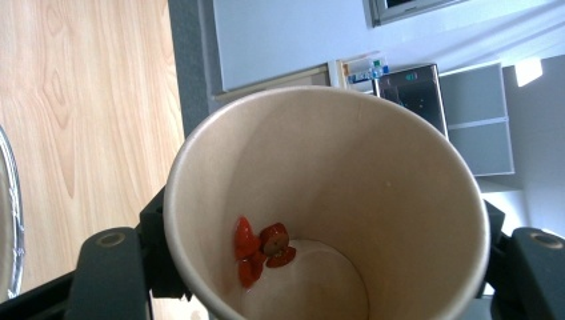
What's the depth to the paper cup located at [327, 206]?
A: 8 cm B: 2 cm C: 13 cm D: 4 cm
C
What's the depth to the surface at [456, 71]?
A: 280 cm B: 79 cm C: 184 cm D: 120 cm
C
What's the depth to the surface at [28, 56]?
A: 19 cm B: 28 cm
B
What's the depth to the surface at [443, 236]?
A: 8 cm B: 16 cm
A
